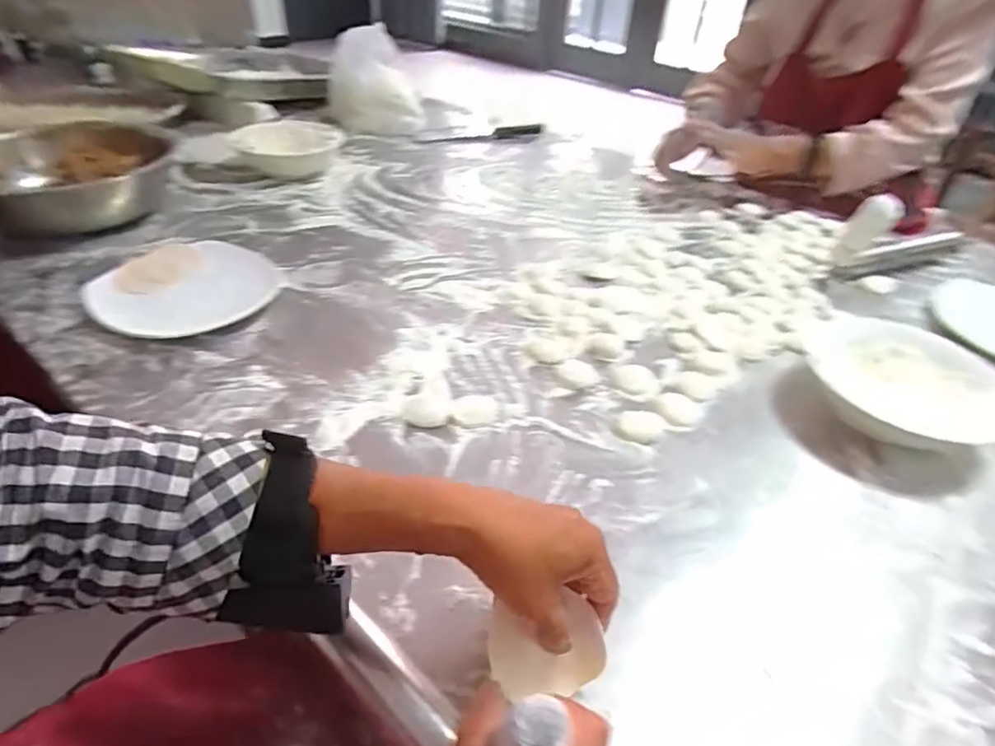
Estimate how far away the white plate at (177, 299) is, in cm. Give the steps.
Edges: (85, 311), (280, 269)
Real size ~ 21.9 cm
Size in pixels = sqrt((280 - 85)**2 + (311 - 269)**2) = 199 px
Focal length ~ 590 px
Depth = focal length * real size / size in pixels = 590 * 21.9 / 199 = 64.9 cm
